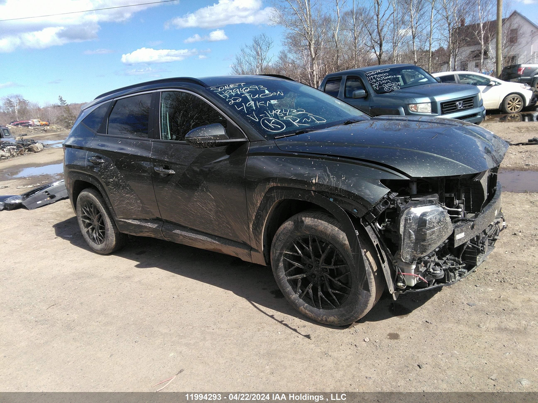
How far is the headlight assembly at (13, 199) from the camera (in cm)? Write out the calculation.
Edge pixels: (4, 200), (22, 199)
Real size: about 35.4 cm
Size in the image = sqrt((22 - 4)^2 + (200 - 199)^2) = 18 px
Focal length: about 400 px
Distance = focal length * real size / size in the image = 400 * 35.4 / 18 = 786.7 cm
